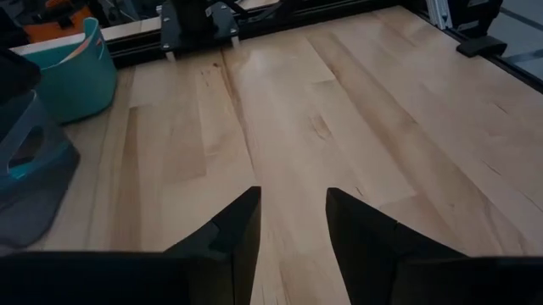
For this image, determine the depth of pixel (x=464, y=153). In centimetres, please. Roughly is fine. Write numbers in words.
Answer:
twenty-six centimetres
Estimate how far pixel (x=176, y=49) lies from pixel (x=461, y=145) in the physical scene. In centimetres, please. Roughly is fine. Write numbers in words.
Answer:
forty centimetres
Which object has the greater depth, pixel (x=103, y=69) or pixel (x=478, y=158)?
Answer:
pixel (x=103, y=69)
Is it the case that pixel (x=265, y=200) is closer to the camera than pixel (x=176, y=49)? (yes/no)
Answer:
yes
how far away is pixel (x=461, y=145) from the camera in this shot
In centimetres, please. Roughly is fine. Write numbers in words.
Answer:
twenty-seven centimetres
